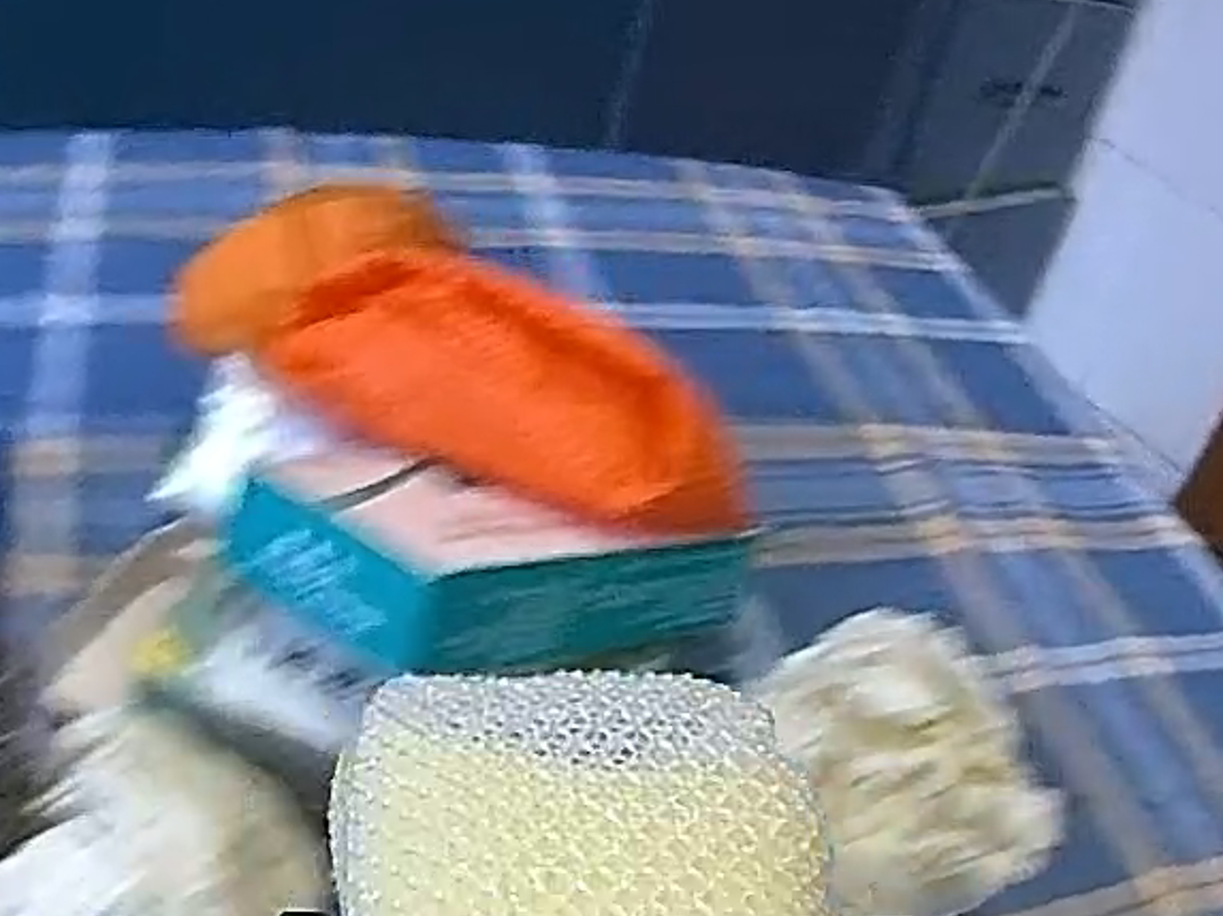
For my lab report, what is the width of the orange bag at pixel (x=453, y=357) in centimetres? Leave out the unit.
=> 3.6
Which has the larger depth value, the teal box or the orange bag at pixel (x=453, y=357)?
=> orange bag
